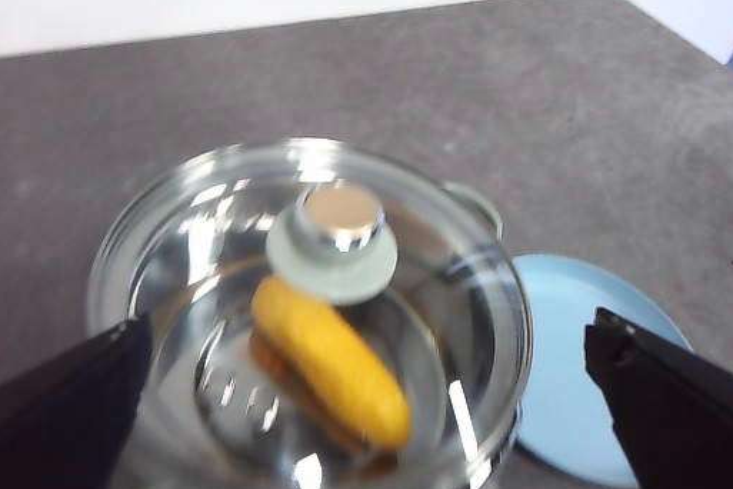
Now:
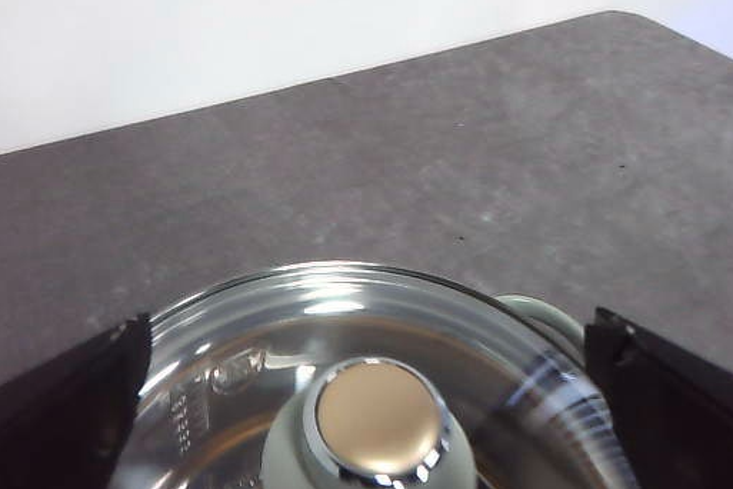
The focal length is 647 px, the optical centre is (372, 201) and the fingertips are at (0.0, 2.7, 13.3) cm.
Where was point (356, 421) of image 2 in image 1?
[328, 212]
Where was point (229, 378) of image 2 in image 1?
[240, 215]
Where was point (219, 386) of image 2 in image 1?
[231, 225]
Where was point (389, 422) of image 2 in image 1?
[347, 216]
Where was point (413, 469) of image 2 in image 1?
[358, 238]
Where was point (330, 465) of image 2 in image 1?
[310, 232]
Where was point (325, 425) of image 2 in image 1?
[309, 211]
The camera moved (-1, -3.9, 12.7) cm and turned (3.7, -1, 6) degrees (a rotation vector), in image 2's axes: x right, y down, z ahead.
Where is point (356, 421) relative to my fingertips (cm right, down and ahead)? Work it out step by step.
Same point in image 1: (328, 212)
Lens distortion: small
Without the rotation = (328, 212) rotated by (-3.7, 1, -6) degrees = (343, 258)
Disparity in y = 258 - 421 = -163 px
Pixels from centre = 258 - 201 = 57 px
Depth = (focal length · move down - pixels from centre · move ahead) / disparity = (647 · (-3.9) - 57 · 12.7) / (-163) = (-2523.3 - 723.9) / (-163) = -3247.2 / (-163) = 19.9 cm
Right of the camera = (x - centre x) · depth / focal length = (356 - 372) · 19.9 / 647 = -0.5 cm
Down from the camera = (y - centre y) · depth / focal length = (421 - 201) · 19.9 / 647 = 6.8 cm
Offset = (right, down, depth) - fingertips = (-0.5, 6.8, 19.9) - (0.0, 2.7, 13.3) = (-0.5, 4.1, 6.6) cm
Between the fingers? no
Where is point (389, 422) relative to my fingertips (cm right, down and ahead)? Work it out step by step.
Same point in image 1: (347, 216)
Lens distortion: small
Without the rotation = (347, 216) rotated by (-3.7, 1, -6) degrees = (362, 260)
Disparity in y = 260 - 422 = -162 px
Pixels from centre = 260 - 201 = 59 px
Depth = (focal length · move down - pixels from centre · move ahead) / disparity = (647 · (-3.9) - 59 · 12.7) / (-162) = (-2523.3 - 749.3) / (-162) = -3272.6 / (-162) = 20.2 cm
Right of the camera = (x - centre x) · depth / focal length = (389 - 372) · 20.2 / 647 = 0.5 cm
Down from the camera = (y - centre y) · depth / focal length = (422 - 201) · 20.2 / 647 = 6.9 cm
Offset = (right, down, depth) - fingertips = (0.5, 6.9, 20.2) - (0.0, 2.7, 13.3) = (0.5, 4.2, 6.9) cm
Between the fingers? no
